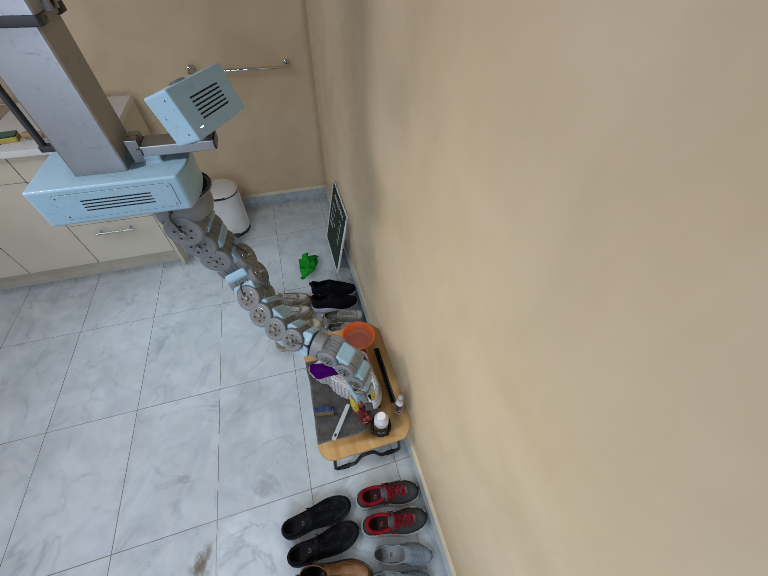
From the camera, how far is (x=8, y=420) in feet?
5.29

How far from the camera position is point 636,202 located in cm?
29.1

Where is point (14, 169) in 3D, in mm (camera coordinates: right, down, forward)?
(-1836, -589, 1610)

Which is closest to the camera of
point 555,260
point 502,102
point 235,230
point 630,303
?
point 630,303

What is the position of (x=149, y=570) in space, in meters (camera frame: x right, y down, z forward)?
(-0.921, 1.110, 1.273)

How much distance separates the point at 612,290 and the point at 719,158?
5.51 inches

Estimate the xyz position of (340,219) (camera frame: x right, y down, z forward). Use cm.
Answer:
(-28.4, -44.7, 211.2)

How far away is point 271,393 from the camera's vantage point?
1.74m

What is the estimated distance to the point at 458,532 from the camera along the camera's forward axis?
1062mm

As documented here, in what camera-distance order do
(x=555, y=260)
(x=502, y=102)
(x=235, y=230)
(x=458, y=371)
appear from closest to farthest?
(x=555, y=260), (x=502, y=102), (x=458, y=371), (x=235, y=230)

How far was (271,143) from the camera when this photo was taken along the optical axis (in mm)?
2443

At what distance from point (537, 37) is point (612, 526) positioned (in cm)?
58.3

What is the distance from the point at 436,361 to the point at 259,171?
90.75 inches

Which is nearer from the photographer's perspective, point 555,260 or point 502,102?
point 555,260

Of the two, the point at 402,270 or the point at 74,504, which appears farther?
the point at 74,504

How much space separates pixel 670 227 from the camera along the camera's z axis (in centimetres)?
26.8

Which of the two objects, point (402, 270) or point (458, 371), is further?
point (402, 270)

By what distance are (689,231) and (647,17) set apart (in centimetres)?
17.1

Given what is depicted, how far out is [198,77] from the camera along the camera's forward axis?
68.2 cm

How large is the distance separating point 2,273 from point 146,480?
5.455ft

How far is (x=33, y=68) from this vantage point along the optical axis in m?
0.58

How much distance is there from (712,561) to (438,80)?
2.353 ft

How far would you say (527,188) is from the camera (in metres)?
0.42
